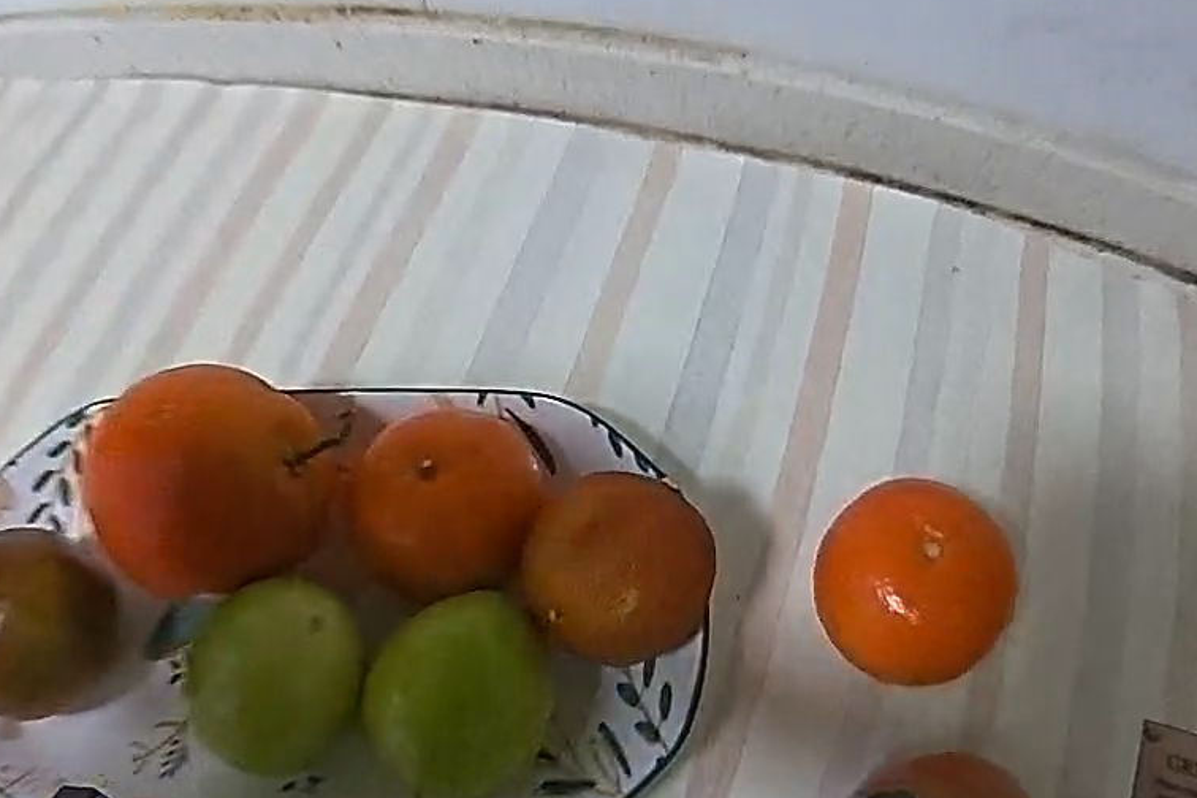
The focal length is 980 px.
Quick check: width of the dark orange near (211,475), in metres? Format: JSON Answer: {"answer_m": 0.082}
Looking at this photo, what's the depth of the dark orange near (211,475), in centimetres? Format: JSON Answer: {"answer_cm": 27.5}
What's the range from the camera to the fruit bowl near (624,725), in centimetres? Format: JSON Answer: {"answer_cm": 29.0}
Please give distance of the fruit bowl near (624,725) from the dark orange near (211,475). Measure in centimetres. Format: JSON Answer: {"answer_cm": 14.3}
